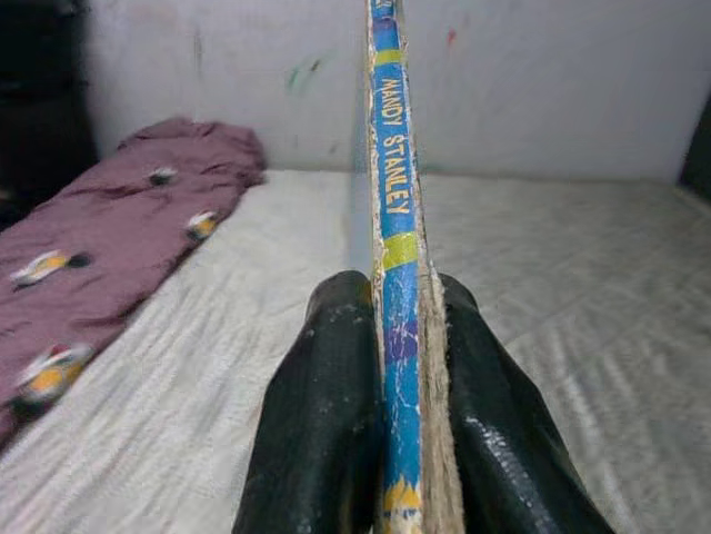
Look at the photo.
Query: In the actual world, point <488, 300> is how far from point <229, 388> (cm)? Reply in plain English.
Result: ~45.5 centimetres
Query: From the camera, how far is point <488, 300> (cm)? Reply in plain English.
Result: 79.0 centimetres.
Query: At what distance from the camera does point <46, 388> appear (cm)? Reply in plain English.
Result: About 58.3 centimetres.
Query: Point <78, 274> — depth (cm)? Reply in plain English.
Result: I'd say 83.0 centimetres.
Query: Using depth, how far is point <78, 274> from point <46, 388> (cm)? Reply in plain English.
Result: Around 30.7 centimetres, point to point.
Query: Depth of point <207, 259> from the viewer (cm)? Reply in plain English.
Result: I'd say 91.5 centimetres.
